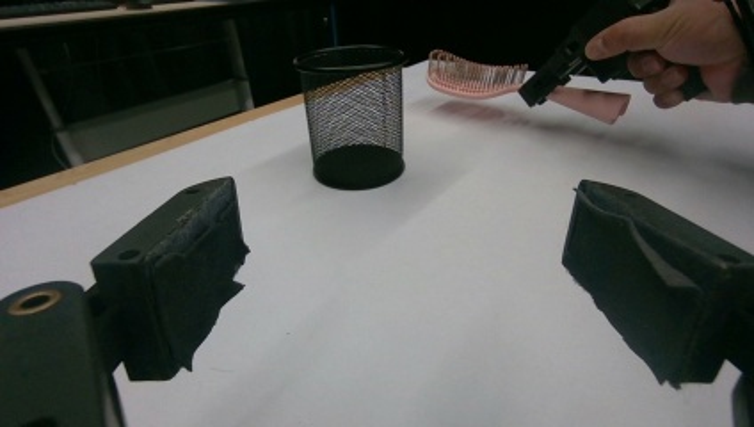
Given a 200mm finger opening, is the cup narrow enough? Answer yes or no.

Yes.

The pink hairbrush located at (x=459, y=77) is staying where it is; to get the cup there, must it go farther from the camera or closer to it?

Farther.

